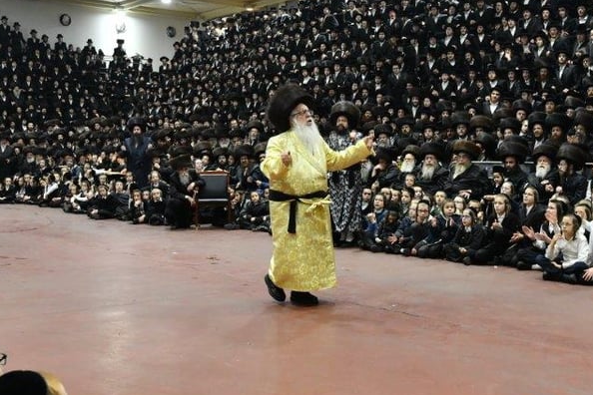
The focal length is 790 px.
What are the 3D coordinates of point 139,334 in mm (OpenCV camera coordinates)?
(-1070, 936, 5491)

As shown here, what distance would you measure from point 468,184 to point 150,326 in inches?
242

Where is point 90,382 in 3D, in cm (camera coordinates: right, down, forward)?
(-111, 100, 438)

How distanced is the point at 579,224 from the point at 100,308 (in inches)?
189

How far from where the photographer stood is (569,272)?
7645 millimetres

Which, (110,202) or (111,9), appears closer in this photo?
(110,202)

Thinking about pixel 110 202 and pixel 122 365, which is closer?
pixel 122 365

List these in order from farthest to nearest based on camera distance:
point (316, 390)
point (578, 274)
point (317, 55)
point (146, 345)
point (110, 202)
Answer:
point (317, 55), point (110, 202), point (578, 274), point (146, 345), point (316, 390)

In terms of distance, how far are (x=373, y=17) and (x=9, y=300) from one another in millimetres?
13766

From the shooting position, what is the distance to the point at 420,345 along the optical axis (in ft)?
16.7

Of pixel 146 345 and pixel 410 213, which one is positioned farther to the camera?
pixel 410 213

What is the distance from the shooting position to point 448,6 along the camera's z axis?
54.6 feet

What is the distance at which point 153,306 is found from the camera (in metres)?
6.49

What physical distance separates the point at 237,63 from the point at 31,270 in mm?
15504

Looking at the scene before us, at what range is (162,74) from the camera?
27315 millimetres

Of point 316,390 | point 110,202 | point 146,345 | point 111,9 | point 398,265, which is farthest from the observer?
point 111,9

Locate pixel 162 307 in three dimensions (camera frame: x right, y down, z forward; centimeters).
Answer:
(-107, 88, 643)

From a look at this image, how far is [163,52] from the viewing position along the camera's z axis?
105ft

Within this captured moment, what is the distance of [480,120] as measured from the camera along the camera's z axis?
38.6ft

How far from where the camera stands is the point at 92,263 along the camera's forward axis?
910 cm

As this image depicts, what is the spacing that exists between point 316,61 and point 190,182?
694 cm

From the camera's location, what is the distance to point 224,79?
22.9m

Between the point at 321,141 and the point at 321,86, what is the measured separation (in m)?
10.8
